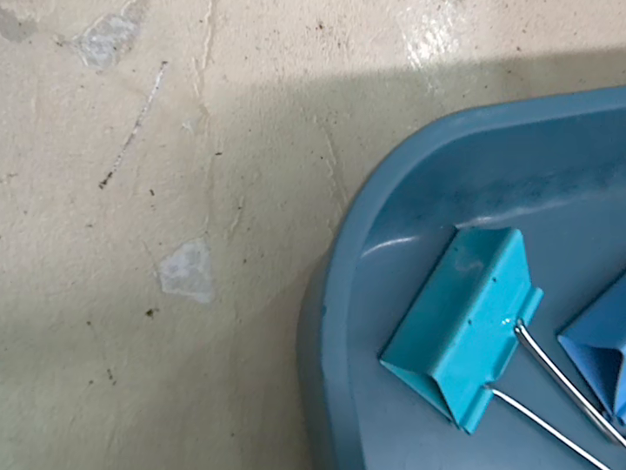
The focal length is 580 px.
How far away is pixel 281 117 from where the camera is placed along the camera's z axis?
0.581 feet

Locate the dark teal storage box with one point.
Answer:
(528, 114)

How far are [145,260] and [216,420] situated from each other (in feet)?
0.145

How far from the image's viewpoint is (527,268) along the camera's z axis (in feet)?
0.605

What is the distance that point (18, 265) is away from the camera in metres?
0.153

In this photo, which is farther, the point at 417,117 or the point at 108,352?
the point at 417,117

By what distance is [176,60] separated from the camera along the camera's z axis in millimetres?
172

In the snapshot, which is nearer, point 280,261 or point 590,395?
point 280,261

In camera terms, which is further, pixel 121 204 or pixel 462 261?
pixel 462 261

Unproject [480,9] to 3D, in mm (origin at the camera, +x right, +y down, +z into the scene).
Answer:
(60, -76, 203)

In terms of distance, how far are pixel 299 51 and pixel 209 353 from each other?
90mm

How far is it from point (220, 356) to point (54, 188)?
6.0 centimetres

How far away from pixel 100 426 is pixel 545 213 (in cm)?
15.2

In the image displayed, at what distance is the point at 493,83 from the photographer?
7.81 inches

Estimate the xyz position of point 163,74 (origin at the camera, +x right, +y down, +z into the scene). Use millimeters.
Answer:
(-43, -44, 171)

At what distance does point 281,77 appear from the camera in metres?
0.179

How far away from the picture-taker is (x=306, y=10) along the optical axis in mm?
185

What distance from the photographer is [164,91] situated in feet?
0.557
